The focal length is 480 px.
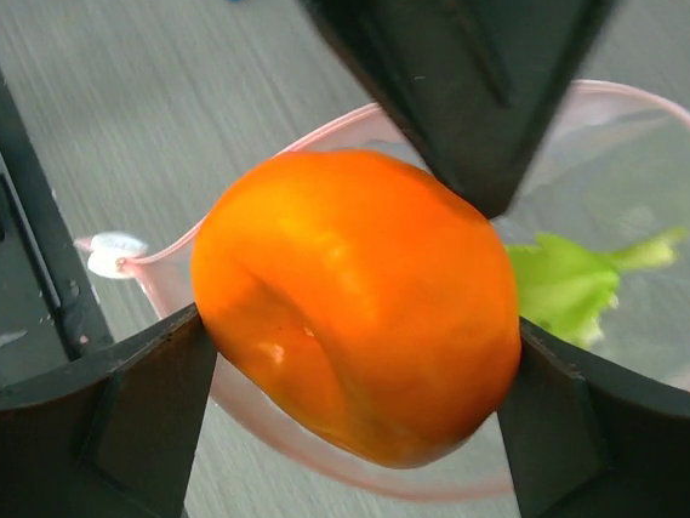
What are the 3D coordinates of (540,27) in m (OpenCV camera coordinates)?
(0.038, -0.045, 0.090)

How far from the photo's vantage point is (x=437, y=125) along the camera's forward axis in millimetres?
111

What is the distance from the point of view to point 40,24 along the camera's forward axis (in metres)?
0.478

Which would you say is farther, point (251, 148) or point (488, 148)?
point (251, 148)

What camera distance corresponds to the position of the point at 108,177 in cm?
44.7

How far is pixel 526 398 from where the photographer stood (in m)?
0.111

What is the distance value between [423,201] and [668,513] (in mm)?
69

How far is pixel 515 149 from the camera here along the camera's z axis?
110mm

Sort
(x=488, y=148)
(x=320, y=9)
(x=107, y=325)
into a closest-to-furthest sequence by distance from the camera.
1. (x=320, y=9)
2. (x=488, y=148)
3. (x=107, y=325)

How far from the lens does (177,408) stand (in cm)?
11.5

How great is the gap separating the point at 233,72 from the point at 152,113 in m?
0.087

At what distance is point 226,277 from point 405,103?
0.058m

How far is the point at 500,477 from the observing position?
388 millimetres

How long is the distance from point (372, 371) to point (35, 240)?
455mm

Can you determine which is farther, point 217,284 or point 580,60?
point 217,284

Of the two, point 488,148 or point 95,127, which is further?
point 95,127

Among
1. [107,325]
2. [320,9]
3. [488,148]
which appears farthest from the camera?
[107,325]

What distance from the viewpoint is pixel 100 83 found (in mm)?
464

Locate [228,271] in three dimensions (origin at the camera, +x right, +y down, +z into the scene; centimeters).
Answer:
(-2.7, 0.3, 11.2)

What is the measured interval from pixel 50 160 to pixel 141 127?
90mm

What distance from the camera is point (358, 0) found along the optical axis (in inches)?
3.62

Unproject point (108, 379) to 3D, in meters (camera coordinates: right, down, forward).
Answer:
(-0.043, 0.022, 0.087)

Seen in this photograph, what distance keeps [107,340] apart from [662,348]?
48.7cm
